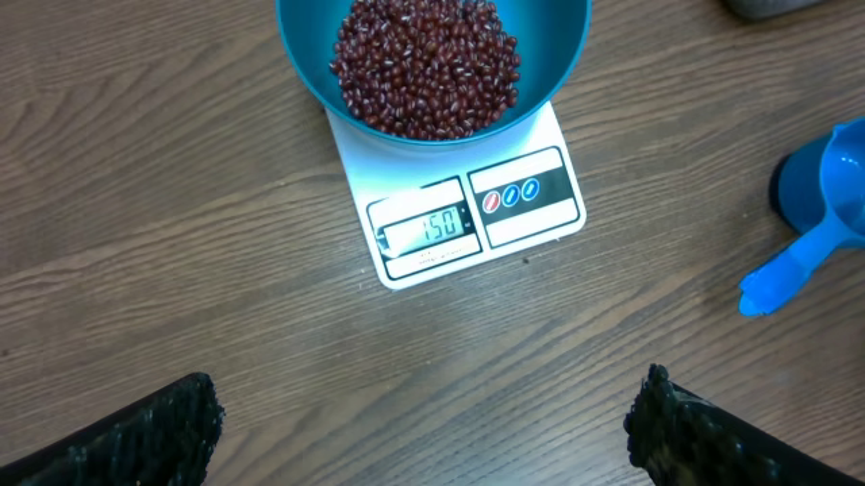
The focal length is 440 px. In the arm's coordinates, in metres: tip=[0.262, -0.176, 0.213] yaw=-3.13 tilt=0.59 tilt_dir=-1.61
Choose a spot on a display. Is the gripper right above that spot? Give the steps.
Display: at (430, 228)
Where the gripper would land: (422, 332)
Error right in the image: about 0.004 m
Error up in the image: about 0.072 m
Image right, in the arm's axes = (cos(yaw), sin(yaw)) = (cos(-3.13), sin(-3.13)) = (-1.000, -0.012)
Image up, in the arm's axes = (-sin(yaw), cos(yaw)) = (0.012, -1.000)
Move = error right * image right + error up * image up = 0.004 * (-1.000, -0.012) + 0.072 * (0.012, -1.000) = (-0.003, -0.072) m
Goal = tip + move = (0.262, -0.176) + (-0.003, -0.072) = (0.259, -0.248) m
Length of the move = sqrt((-0.003)^2 + (-0.072)^2) = 0.072 m
Lined up (within 0.02 m)? 0.072 >= 0.02, so no
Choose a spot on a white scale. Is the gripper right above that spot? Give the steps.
White scale: at (464, 203)
Where the gripper would land: (422, 332)
Error right in the image: about 0.027 m
Error up in the image: about 0.090 m
Image right, in the arm's axes = (cos(yaw), sin(yaw)) = (cos(-3.13), sin(-3.13)) = (-1.000, -0.012)
Image up, in the arm's axes = (-sin(yaw), cos(yaw)) = (0.012, -1.000)
Move = error right * image right + error up * image up = 0.027 * (-1.000, -0.012) + 0.090 * (0.012, -1.000) = (-0.026, -0.090) m
Goal = tip + move = (0.262, -0.176) + (-0.026, -0.090) = (0.236, -0.266) m
Length of the move = sqrt((-0.026)^2 + (-0.090)^2) = 0.094 m
Lined up (within 0.02 m)? 0.094 >= 0.02, so no
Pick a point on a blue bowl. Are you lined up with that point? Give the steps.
Blue bowl: at (548, 22)
Where the gripper would land: (422, 332)
Error right in the image: about 0.075 m
Error up in the image: about 0.195 m
Image right, in the arm's axes = (cos(yaw), sin(yaw)) = (cos(-3.13), sin(-3.13)) = (-1.000, -0.012)
Image up, in the arm's axes = (-sin(yaw), cos(yaw)) = (0.012, -1.000)
Move = error right * image right + error up * image up = 0.075 * (-1.000, -0.012) + 0.195 * (0.012, -1.000) = (-0.073, -0.196) m
Goal = tip + move = (0.262, -0.176) + (-0.073, -0.196) = (0.189, -0.372) m
Length of the move = sqrt((-0.073)^2 + (-0.196)^2) = 0.209 m
Lined up (within 0.02 m)? 0.209 >= 0.02, so no
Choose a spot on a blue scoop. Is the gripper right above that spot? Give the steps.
Blue scoop: at (821, 180)
Where the gripper would land: (422, 332)
Error right in the image: about 0.257 m
Error up in the image: about 0.102 m
Image right, in the arm's axes = (cos(yaw), sin(yaw)) = (cos(-3.13), sin(-3.13)) = (-1.000, -0.012)
Image up, in the arm's axes = (-sin(yaw), cos(yaw)) = (0.012, -1.000)
Move = error right * image right + error up * image up = 0.257 * (-1.000, -0.012) + 0.102 * (0.012, -1.000) = (-0.256, -0.105) m
Goal = tip + move = (0.262, -0.176) + (-0.256, -0.105) = (0.006, -0.281) m
Length of the move = sqrt((-0.256)^2 + (-0.105)^2) = 0.277 m
Lined up (within 0.02 m)? 0.277 >= 0.02, so no
